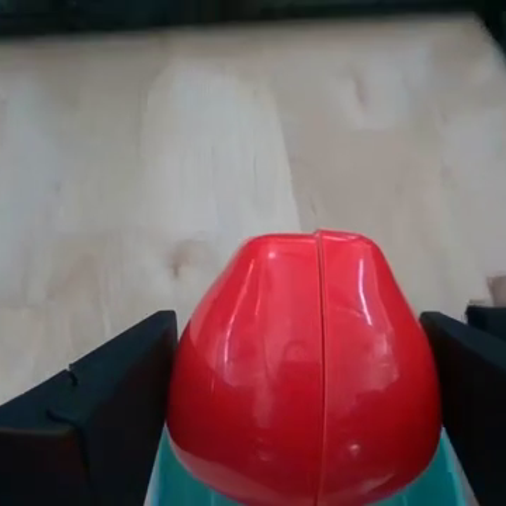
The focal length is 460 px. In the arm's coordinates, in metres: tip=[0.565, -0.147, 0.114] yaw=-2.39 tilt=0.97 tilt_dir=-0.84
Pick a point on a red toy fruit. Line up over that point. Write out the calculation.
Red toy fruit: at (305, 420)
Where the gripper would land: (305, 336)
Gap right in the image ≈ -0.003 m
Gap up in the image ≈ -0.026 m
Image right, in the arm's axes = (cos(yaw), sin(yaw)) = (cos(-2.39), sin(-2.39)) = (-0.731, -0.683)
Image up, in the arm's axes = (-sin(yaw), cos(yaw)) = (0.683, -0.731)
Move = gap right × image right + gap up × image up = -0.003 × (-0.731, -0.683) + (-0.026) × (0.683, -0.731) = (-0.016, 0.021) m
Target = tip + move = (0.565, -0.147) + (-0.016, 0.021) = (0.549, -0.126) m
Length of the move = √((-0.016)² + 0.021²) = 0.026 m
Lined up to begin with (within 0.02 m)? 0.026 ≥ 0.02, so no
